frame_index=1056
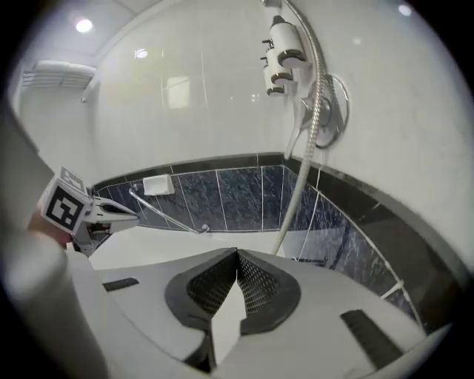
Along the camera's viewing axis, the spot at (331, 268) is 16cm out.
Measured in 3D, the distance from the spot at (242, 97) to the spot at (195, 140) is 30cm.
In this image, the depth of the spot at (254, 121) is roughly 44cm.
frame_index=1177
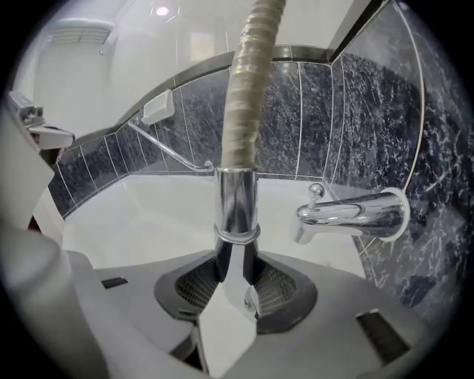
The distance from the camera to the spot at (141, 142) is 57cm.
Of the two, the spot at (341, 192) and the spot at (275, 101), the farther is the spot at (275, 101).
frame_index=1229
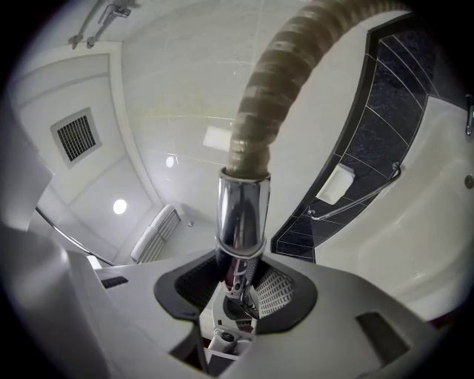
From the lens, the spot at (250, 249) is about 7cm away.
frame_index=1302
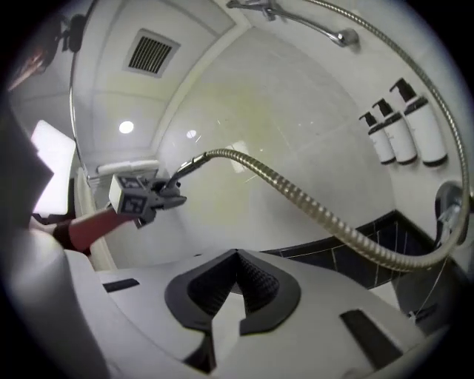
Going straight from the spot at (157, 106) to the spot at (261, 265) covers 113cm.
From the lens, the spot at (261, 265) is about 8cm away.
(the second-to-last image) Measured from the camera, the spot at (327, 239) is 83cm away.
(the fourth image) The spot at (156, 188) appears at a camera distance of 30cm.
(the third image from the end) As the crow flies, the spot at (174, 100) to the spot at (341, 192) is 71cm.
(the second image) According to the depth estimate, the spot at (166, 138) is 50cm from the camera.
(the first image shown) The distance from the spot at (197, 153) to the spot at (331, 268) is 64cm.
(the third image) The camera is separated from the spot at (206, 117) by 44cm.
